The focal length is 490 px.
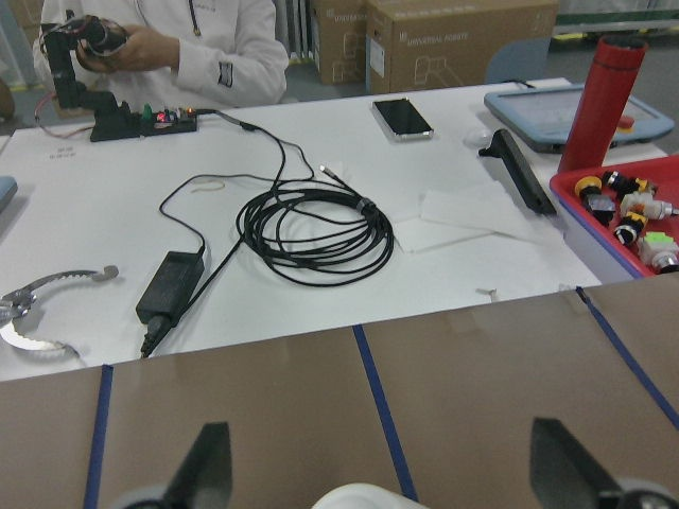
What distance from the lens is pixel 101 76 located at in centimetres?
100.6

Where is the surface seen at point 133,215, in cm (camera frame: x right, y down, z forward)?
(-32.3, -5.4, 74.5)

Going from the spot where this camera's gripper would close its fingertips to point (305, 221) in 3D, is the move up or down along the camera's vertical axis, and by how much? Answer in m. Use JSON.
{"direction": "up", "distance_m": 0.105}

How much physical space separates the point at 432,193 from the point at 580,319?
345 millimetres

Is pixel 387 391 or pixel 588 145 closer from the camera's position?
pixel 387 391

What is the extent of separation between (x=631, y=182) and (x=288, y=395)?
23.84 inches

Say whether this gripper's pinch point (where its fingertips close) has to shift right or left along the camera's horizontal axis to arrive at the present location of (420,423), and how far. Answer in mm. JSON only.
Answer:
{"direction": "right", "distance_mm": 52}

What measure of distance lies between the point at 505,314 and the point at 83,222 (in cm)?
61.4

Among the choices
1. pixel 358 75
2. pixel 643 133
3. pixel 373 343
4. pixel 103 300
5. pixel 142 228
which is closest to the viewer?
pixel 373 343

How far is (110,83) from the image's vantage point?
1029mm

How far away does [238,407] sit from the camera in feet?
1.384

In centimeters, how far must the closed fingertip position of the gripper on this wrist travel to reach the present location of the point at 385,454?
25.4

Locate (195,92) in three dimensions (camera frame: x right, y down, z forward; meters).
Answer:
(-0.347, -0.368, 1.137)

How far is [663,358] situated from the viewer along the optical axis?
45.4cm

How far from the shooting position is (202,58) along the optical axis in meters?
1.110

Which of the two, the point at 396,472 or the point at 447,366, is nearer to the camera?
the point at 396,472

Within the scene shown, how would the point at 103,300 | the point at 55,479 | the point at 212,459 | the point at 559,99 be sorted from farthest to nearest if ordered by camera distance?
the point at 559,99, the point at 103,300, the point at 55,479, the point at 212,459

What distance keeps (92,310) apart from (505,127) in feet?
2.514

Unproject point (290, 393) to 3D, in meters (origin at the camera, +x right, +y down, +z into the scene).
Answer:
(-0.049, 0.126, 0.431)

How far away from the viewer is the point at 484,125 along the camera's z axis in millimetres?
949

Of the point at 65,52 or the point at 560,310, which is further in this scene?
the point at 65,52

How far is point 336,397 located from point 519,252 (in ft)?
1.216

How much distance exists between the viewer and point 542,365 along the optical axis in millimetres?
451

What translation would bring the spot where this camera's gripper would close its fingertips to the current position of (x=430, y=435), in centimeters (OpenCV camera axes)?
(5.9, 9.1, 24.2)

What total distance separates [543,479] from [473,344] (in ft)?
1.120

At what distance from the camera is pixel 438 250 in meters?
0.681

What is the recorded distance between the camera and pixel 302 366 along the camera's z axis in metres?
0.453
